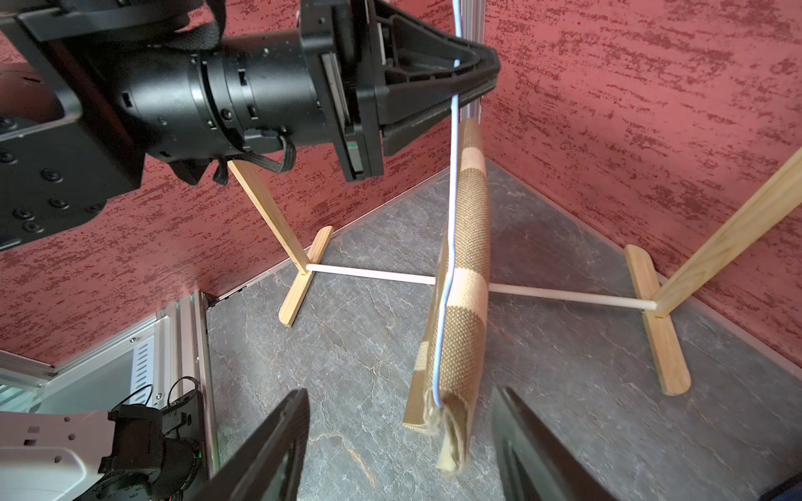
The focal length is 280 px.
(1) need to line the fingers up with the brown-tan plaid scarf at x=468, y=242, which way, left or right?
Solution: right
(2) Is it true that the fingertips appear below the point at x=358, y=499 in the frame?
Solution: no
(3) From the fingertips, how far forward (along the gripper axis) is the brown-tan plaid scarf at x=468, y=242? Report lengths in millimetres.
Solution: 123 millimetres
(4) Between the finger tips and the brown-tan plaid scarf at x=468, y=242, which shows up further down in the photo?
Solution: the finger tips
